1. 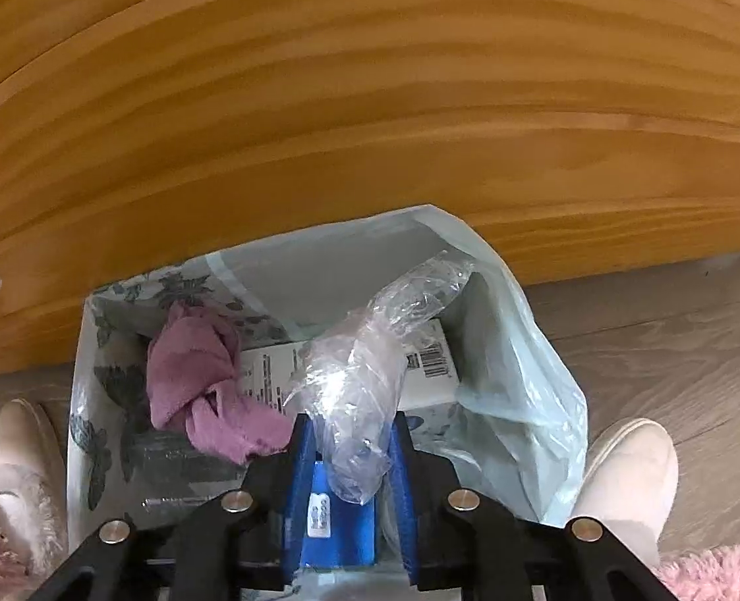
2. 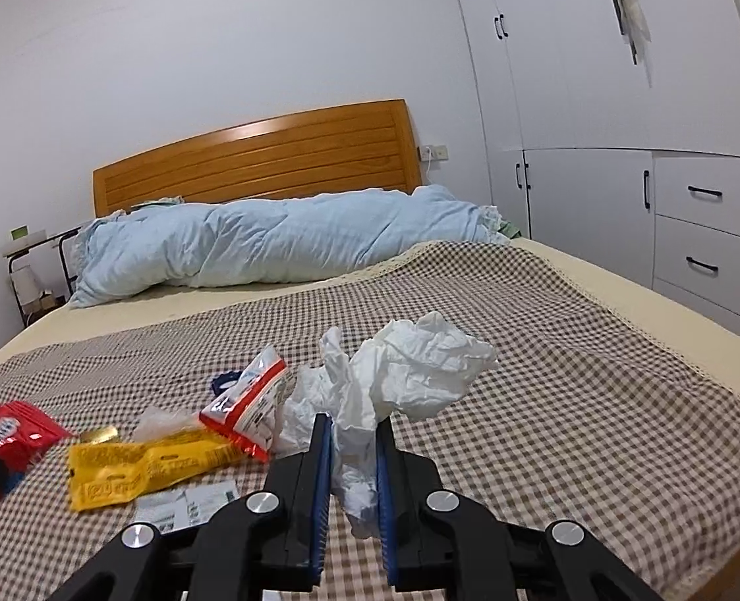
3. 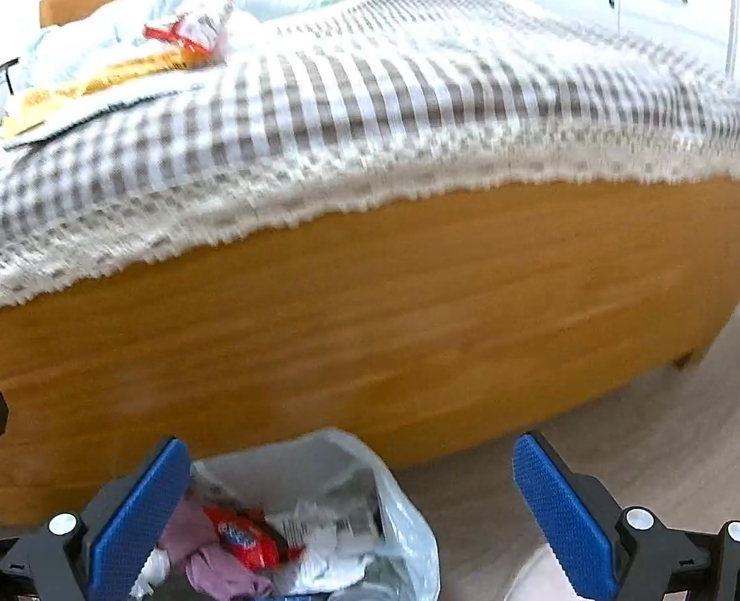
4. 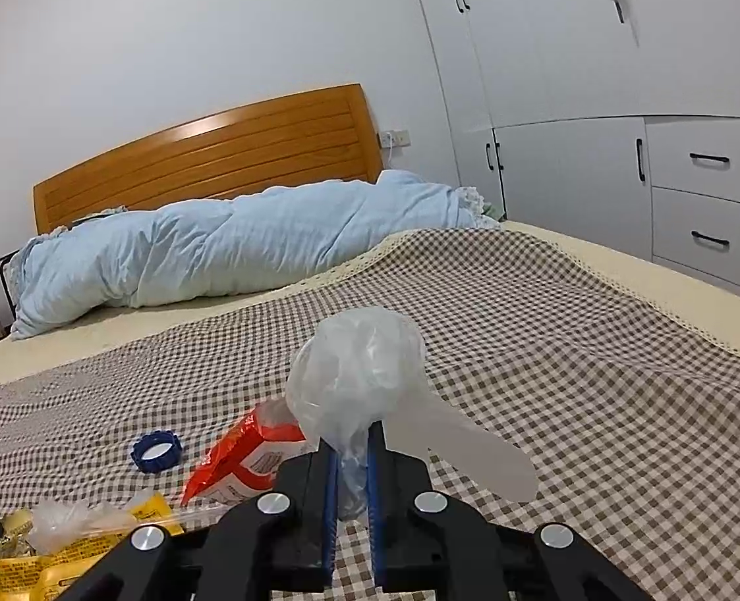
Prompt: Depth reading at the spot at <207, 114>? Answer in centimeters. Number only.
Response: 171.7

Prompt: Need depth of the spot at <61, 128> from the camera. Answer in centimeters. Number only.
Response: 150.1

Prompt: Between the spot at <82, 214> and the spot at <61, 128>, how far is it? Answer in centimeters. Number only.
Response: 50.8

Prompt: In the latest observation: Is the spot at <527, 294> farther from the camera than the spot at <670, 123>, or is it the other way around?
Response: spot at <670, 123>

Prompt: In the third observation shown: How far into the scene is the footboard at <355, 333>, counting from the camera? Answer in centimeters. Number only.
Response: 25.3

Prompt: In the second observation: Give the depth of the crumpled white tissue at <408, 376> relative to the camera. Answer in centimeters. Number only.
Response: 10.7

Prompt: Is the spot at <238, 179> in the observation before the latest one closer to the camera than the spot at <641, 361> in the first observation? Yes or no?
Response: yes

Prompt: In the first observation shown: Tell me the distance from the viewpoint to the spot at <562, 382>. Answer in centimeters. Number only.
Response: 16.4

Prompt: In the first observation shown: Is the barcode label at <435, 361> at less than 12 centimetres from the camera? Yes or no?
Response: no

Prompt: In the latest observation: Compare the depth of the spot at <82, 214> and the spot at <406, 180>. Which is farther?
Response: spot at <82, 214>

